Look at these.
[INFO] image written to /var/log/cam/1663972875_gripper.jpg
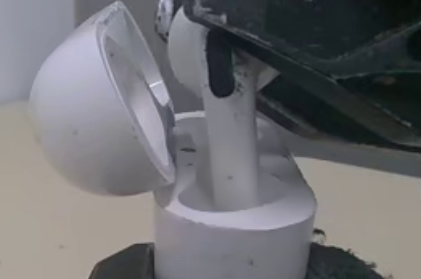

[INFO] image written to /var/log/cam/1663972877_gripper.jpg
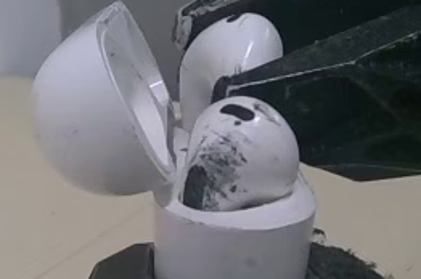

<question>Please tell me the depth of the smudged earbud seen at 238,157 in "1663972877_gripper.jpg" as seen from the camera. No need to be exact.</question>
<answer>73 mm</answer>
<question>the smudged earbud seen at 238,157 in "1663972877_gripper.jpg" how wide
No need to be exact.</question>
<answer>13 mm</answer>
